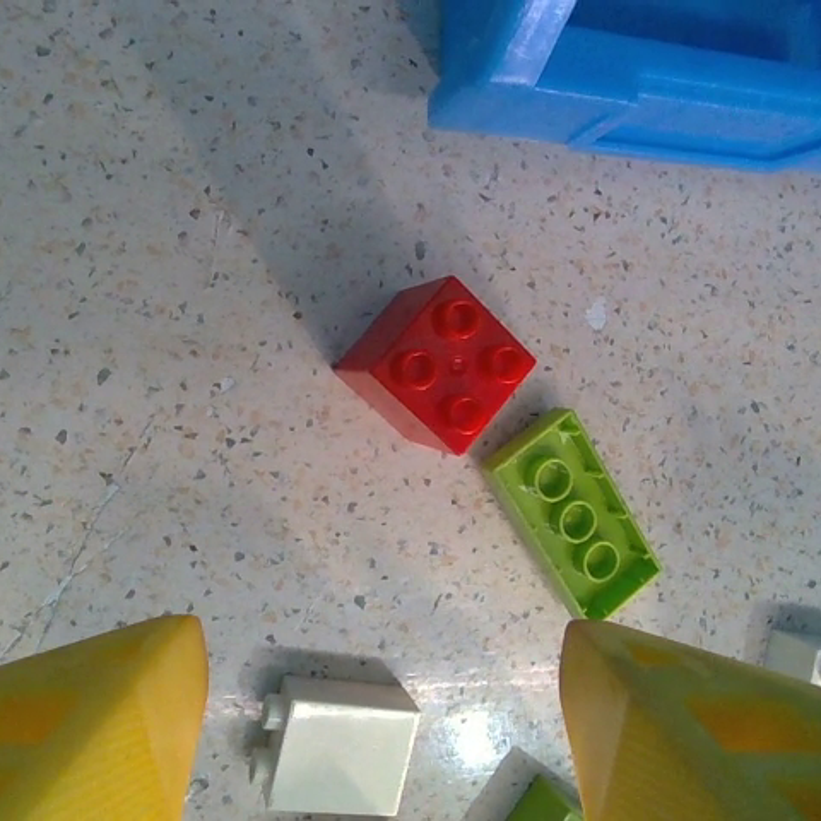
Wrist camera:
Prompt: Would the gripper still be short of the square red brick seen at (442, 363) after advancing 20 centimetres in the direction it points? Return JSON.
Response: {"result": false}

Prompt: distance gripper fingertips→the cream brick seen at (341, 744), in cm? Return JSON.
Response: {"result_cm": 10.8}

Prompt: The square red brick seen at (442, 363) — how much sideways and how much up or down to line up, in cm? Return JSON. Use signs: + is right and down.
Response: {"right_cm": 1.4, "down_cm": -1.1}

